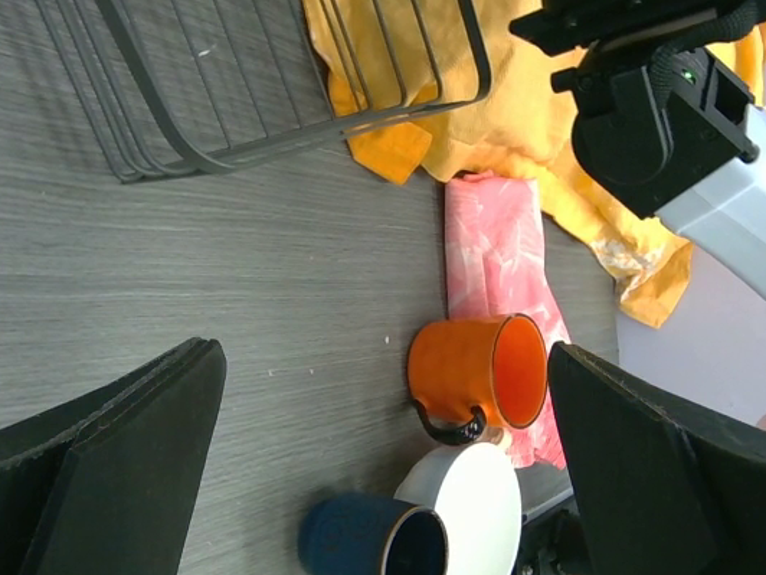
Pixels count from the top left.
### Left or right of the gripper: the small dark-blue cup near (x=372, y=549)?
Left.

### Left or right of the gripper: the dish rack near (x=176, y=28)?
Left.

### Suppose you drive the end effector forward by 0.59m. Would you still come up short of the dish rack near (x=176, y=28)?
No.

